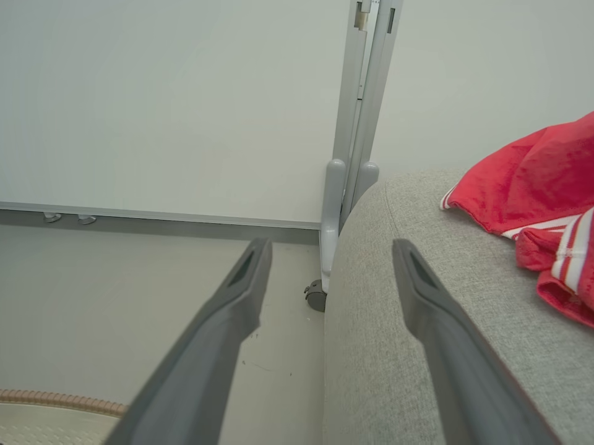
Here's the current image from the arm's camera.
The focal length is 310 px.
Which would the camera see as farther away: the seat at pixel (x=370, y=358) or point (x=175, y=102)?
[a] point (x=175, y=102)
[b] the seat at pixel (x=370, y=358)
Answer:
a
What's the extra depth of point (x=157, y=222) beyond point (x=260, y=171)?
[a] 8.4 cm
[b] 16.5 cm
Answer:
b
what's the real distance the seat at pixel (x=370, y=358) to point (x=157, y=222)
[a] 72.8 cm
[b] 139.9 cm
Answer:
a
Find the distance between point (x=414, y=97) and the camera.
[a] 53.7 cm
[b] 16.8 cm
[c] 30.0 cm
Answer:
a
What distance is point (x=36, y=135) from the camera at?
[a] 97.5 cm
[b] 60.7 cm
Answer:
b
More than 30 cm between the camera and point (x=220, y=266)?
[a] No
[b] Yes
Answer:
b
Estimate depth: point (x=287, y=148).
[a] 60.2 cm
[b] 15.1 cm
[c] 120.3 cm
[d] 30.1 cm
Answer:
a
